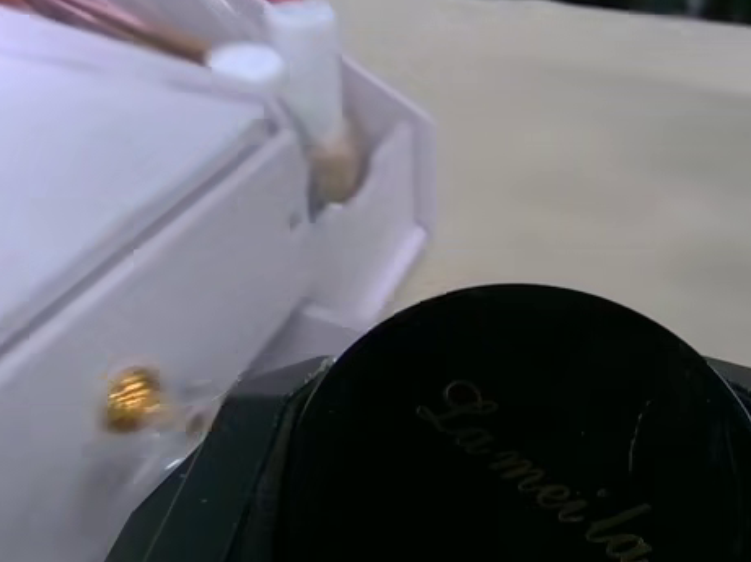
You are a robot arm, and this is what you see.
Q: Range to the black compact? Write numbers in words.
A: three inches
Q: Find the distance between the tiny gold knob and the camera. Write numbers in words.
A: five inches
